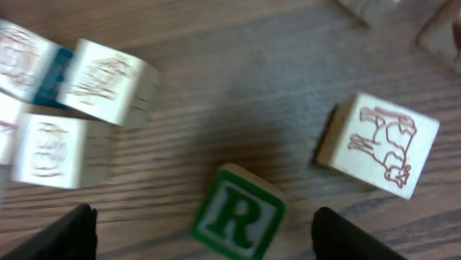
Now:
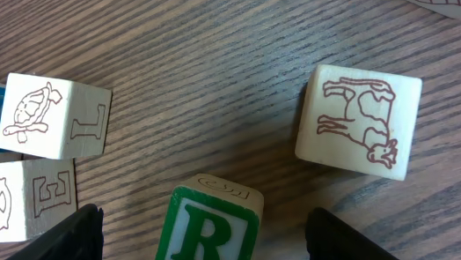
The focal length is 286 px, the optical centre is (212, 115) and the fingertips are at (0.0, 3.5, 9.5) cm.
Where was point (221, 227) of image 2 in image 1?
[252, 209]
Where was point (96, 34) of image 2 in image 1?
[160, 23]
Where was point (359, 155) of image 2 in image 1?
[378, 172]
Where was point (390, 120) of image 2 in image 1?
[408, 149]
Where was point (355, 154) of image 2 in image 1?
[375, 171]
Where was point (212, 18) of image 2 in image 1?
[267, 32]
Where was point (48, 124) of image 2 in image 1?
[117, 94]
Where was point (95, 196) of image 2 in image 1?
[129, 164]
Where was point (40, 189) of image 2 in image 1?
[90, 148]
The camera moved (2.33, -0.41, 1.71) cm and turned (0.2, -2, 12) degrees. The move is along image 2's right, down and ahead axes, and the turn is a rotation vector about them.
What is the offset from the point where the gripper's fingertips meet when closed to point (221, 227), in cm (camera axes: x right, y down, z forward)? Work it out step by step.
Match in image 1: (252, 209)
Lens distortion: small
Corrected for the turn = (252, 209) rotated by (-0.2, 2, -12) degrees = (281, 199)
Disparity in x = 281 − 221 = 60 px
Pixels from centre = 281 − 212 = 69 px
Depth = (focal length × move right − pixels from centre × move ahead) ÷ disparity = (286 × 2.33 − 69 × 1.71) ÷ 60 = (666.38 − 117.99) ÷ 60 = 548.39 ÷ 60 = 9.1 cm
Right of the camera = (x − centre x) × depth ÷ focal length = (221 − 212) × 9.1 ÷ 286 = 0.3 cm
Down from the camera = (y − centre y) × depth ÷ focal length = (227 − 115) × 9.1 ÷ 286 = 3.6 cm
From the fingertips = (right, down, depth) − fingertips = (0.3, 3.6, 9.1) − (0.0, 3.5, 9.5) = (0.3, 0.1, -0.4) cm
If I closed now, would that point be between the fingertips? yes
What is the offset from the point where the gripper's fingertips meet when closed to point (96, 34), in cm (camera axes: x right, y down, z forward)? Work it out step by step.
Match in image 1: (160, 23)
Lens distortion: small
Corrected for the turn = (160, 23) rotated by (-0.2, 2, -12) degrees = (153, 36)
Disparity in x = 153 − 96 = 57 px
Pixels from centre = 153 − 212 = -59 px
Depth = (focal length × move right − pixels from centre × move ahead) ÷ disparity = (286 × 2.33 − (-59) × 1.71) ÷ 57 = (666.38 − (-100.89)) ÷ 57 = 767.27 ÷ 57 = 13.5 cm
Right of the camera = (x − centre x) × depth ÷ focal length = (96 − 212) × 13.5 ÷ 286 = -5.5 cm
Down from the camera = (y − centre y) × depth ÷ focal length = (34 − 115) × 13.5 ÷ 286 = -3.8 cm
From the fingertips = (right, down, depth) − fingertips = (-5.5, -3.8, 13.5) − (0.0, 3.5, 9.5) = (-5.5, -7.3, 4.0) cm
If I closed now, would that point be between the fingertips? no
